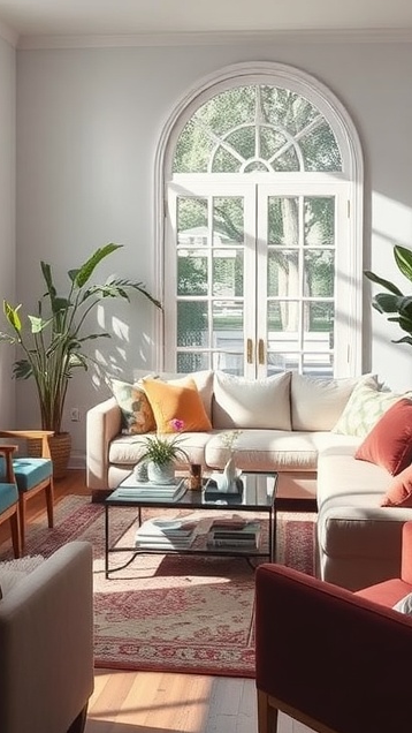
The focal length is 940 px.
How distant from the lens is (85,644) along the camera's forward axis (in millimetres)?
2852

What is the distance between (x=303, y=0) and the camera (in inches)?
242

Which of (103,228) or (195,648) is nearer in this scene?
(195,648)

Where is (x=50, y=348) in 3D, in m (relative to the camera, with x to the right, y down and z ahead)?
(-1.15, -0.13, 6.88)

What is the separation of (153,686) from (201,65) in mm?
5003

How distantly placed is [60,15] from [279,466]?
348 cm

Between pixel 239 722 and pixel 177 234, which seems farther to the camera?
pixel 177 234

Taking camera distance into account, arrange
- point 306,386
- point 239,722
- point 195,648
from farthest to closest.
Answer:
point 306,386 > point 195,648 > point 239,722

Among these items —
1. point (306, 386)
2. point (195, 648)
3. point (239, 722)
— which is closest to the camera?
point (239, 722)

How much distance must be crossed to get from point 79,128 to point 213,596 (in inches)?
165

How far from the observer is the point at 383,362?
703 centimetres

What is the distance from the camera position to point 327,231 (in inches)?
277

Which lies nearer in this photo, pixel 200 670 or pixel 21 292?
pixel 200 670

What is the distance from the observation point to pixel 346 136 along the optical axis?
272 inches

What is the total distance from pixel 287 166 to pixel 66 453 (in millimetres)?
2705

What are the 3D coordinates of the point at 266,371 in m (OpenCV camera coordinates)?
(0.46, 0.04, 7.12)

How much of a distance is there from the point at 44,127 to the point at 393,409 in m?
3.69

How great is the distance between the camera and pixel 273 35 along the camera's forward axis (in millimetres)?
6872

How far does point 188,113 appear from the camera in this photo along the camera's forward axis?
7.04 m

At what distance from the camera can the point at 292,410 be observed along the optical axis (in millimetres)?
6481

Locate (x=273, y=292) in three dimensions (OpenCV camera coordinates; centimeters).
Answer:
(51, -56, 709)

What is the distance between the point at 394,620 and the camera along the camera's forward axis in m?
2.29

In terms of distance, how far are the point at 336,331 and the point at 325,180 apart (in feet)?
3.71
